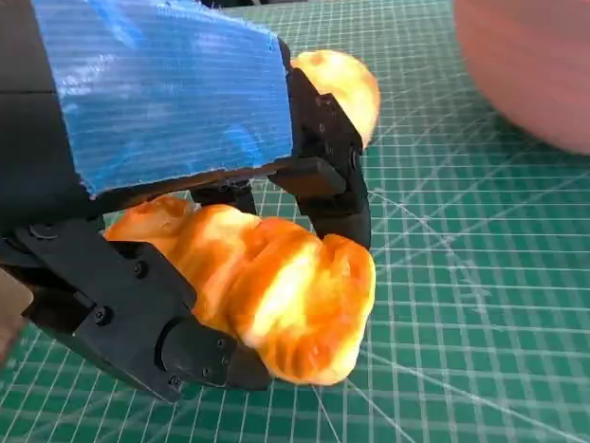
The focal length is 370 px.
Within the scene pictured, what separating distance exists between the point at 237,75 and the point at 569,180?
0.20 m

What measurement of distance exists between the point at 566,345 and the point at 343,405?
92 mm

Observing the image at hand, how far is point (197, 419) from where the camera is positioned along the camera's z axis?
143 millimetres

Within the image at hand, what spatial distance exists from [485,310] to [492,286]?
14 mm

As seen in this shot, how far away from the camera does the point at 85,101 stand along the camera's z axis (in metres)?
0.05

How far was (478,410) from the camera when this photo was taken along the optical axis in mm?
135

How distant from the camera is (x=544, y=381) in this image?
13.9 centimetres

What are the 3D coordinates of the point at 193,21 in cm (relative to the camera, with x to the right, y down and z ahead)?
(-1.8, -3.6, 6.6)

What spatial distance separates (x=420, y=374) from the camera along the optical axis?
145mm

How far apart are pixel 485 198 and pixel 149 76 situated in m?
0.19

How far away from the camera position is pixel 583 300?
0.16 metres

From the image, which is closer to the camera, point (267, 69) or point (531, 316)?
point (267, 69)

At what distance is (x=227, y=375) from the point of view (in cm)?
9.6

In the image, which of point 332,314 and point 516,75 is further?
point 516,75

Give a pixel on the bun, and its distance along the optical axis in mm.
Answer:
(345, 85), 202 mm

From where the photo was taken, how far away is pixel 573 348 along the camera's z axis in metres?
0.14

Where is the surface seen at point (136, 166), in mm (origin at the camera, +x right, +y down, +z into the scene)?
(-26, -9, 61)

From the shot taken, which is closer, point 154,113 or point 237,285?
point 154,113
